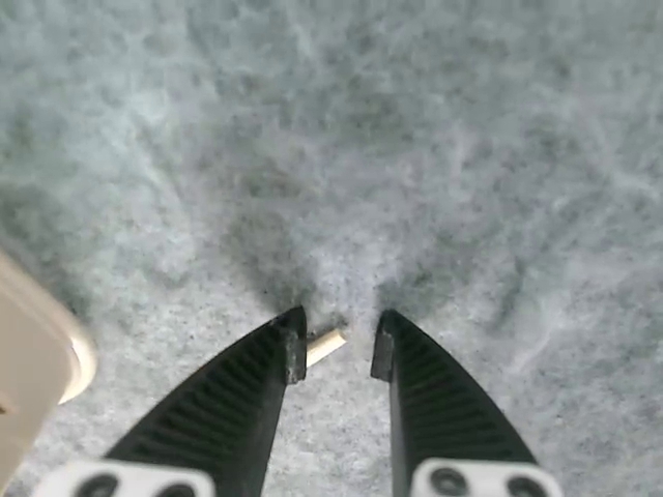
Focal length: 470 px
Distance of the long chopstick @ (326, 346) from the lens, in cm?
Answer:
12.6 cm.
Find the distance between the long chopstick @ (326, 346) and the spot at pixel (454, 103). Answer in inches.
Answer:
2.7 in.
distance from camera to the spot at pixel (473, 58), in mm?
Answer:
96 mm.
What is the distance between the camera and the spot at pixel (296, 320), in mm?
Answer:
120 mm.
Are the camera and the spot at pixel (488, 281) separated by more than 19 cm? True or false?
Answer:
False.
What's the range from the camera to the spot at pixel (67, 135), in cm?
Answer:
10.2 cm.
